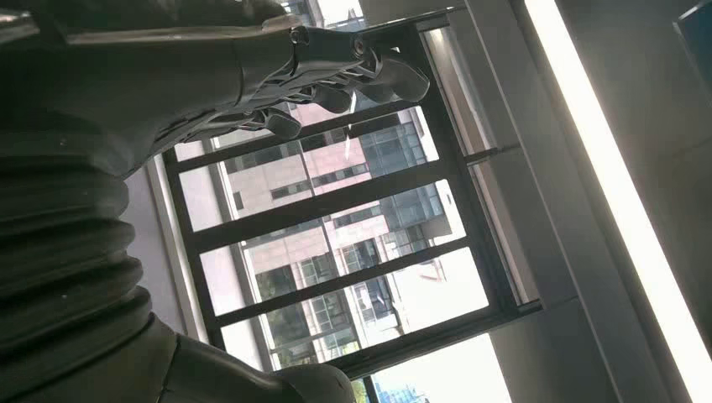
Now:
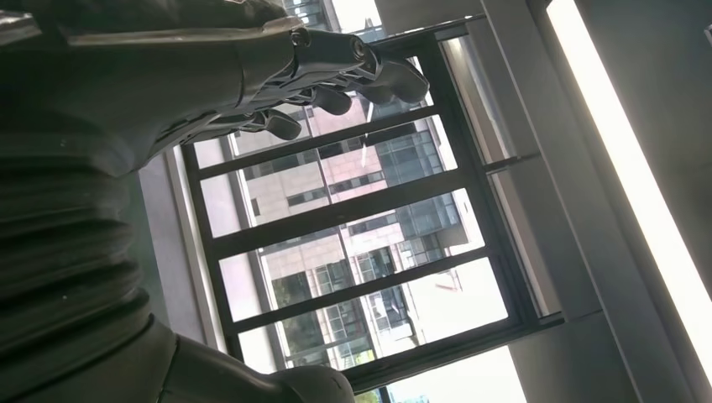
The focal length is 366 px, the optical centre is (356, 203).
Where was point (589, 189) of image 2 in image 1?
[567, 179]
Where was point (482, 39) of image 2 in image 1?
[463, 30]
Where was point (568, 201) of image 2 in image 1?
[547, 191]
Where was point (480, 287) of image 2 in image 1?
[463, 277]
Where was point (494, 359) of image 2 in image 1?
[475, 347]
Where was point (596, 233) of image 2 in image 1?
[574, 222]
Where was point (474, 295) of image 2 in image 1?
[457, 285]
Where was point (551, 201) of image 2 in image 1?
[531, 192]
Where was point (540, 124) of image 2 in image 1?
[520, 115]
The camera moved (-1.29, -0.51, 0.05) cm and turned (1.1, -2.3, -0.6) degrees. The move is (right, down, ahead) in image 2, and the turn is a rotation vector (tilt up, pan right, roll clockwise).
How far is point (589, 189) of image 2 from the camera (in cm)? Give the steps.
Match in image 1: (567, 179)
Lens distortion: small
With the camera's turn undone = (567, 179) rotated by (-1.1, 2.3, 0.6) degrees = (587, 188)
Parallax in x = 587 − 589 = -2 px, too small to triangulate
Depth by eye ≈ 190.9 cm
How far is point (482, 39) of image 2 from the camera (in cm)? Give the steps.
Match in image 1: (463, 30)
Lens distortion: small
With the camera's turn undone = (463, 30) rotated by (-1.1, 2.3, 0.6) degrees = (480, 38)
Parallax in x = 480 − 482 = -2 px, too small to triangulate
Depth by eye ≈ 197.5 cm
